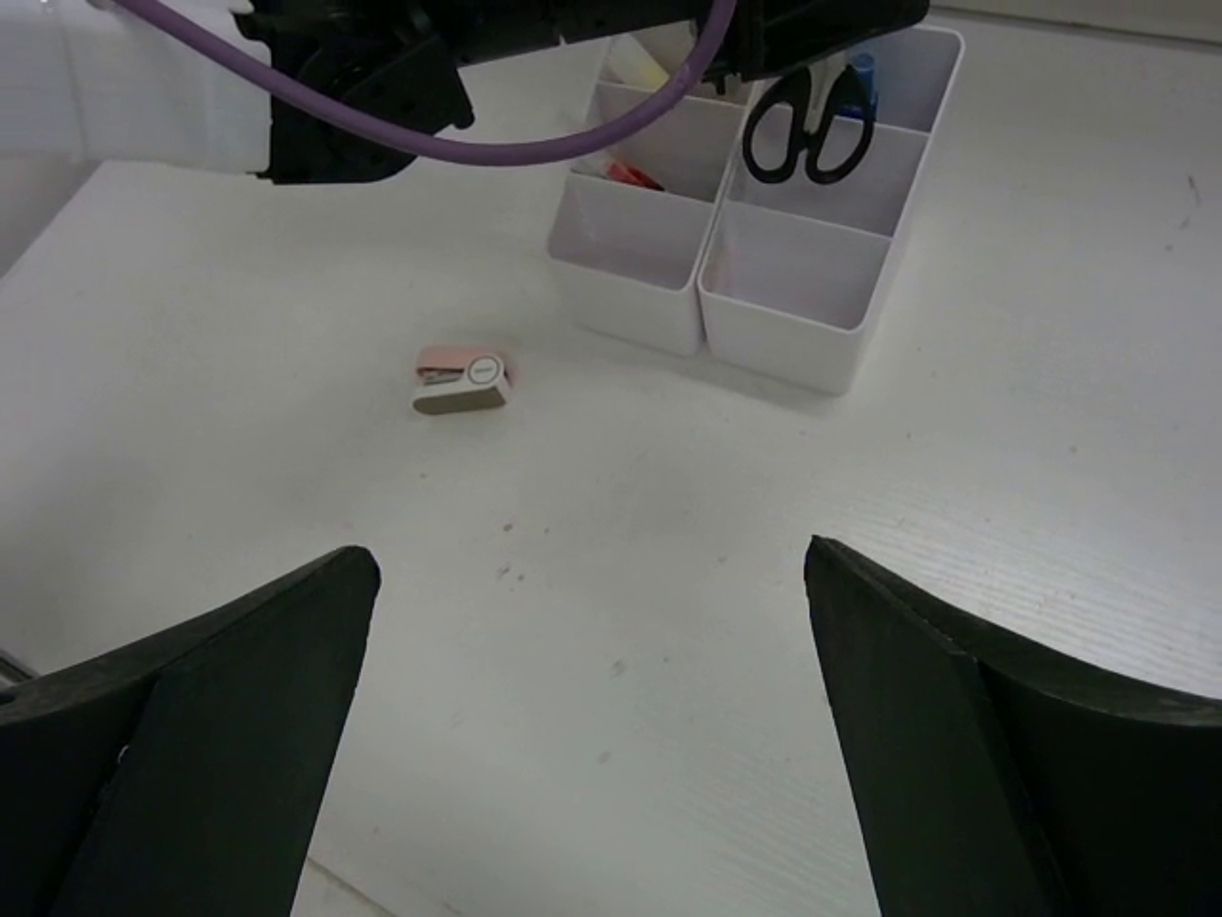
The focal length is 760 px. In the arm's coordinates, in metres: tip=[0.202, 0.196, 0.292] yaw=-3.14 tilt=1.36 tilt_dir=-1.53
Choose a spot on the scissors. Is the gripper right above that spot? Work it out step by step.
Scissors: at (791, 90)
Spot straight below the gripper: (705, 741)
Offset right in the picture ≈ 0.071 m
Offset up in the picture ≈ 0.268 m
Picture right, in the arm's axes = (cos(yaw), sin(yaw)) = (cos(-3.14), sin(-3.14)) = (-1.000, -0.002)
Picture up, in the arm's axes = (-sin(yaw), cos(yaw)) = (0.002, -1.000)
Move = offset right × picture right + offset up × picture up = 0.071 × (-1.000, -0.002) + 0.268 × (0.002, -1.000) = (-0.070, -0.268) m
Target = tip + move = (0.202, 0.196) + (-0.070, -0.268) = (0.132, -0.072) m
Distance to move = √((-0.070)² + (-0.268)²) = 0.277 m
Lined up (within 0.02 m)? 0.277 ≥ 0.02, so no
